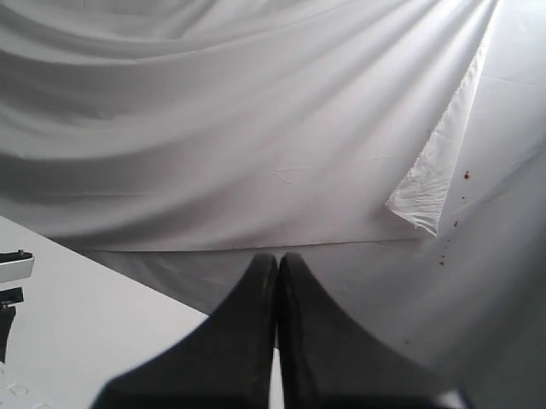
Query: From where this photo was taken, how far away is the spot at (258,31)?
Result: 1.23 m
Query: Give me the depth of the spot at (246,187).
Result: 1.30 m
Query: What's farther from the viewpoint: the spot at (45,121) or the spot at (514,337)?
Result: the spot at (45,121)
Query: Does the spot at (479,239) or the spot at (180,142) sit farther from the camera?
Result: the spot at (180,142)
